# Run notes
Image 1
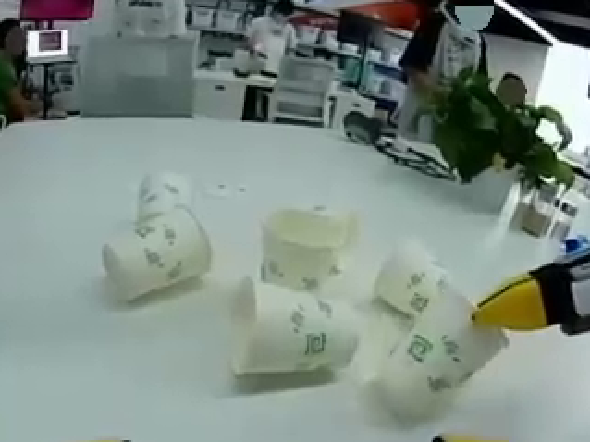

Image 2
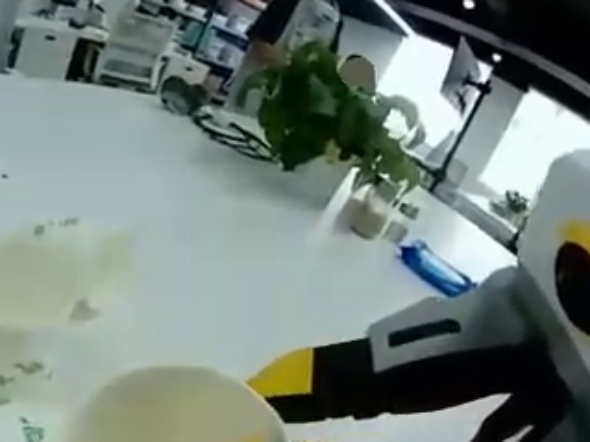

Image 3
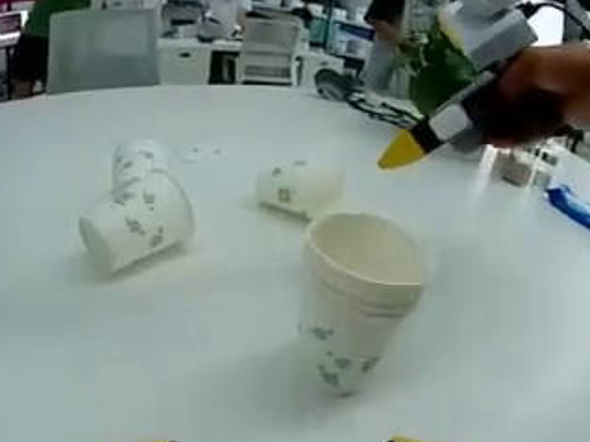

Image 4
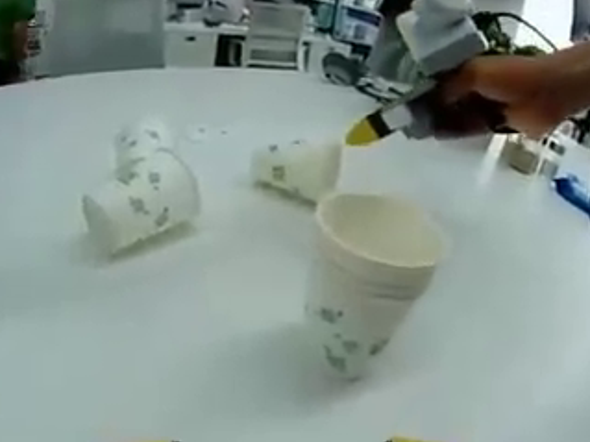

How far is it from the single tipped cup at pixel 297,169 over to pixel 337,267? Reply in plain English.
The single tipped cup at pixel 297,169 and pixel 337,267 sit about 24.4 centimeters from each other.
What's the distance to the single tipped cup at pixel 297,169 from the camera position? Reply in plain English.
In this image, the depth of the single tipped cup at pixel 297,169 is roughly 42.8 centimeters.
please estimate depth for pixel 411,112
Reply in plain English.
Looking through the camera, pixel 411,112 is about 35.7 centimeters away.
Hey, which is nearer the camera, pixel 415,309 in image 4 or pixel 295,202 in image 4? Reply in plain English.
Out of pixel 415,309 in image 4 and pixel 295,202 in image 4, closest to the camera is pixel 415,309 in image 4.
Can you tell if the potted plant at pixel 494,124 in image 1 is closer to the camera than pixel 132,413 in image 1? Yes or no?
no
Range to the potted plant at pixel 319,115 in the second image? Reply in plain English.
Along the camera's viewing axis, the potted plant at pixel 319,115 in the second image is 70.9 centimeters out.
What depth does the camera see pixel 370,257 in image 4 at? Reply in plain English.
Pixel 370,257 in image 4 has a depth from the camera of 18.6 centimeters.
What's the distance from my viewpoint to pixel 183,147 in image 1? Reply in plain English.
The range from the camera to pixel 183,147 in image 1 is 84.1 centimeters.
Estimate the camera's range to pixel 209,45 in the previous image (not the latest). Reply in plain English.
The camera is separated from pixel 209,45 in the previous image (not the latest) by 269.0 centimeters.
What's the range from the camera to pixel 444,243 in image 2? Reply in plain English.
In camera coordinates, pixel 444,243 in image 2 has a depth of 108.9 centimeters.
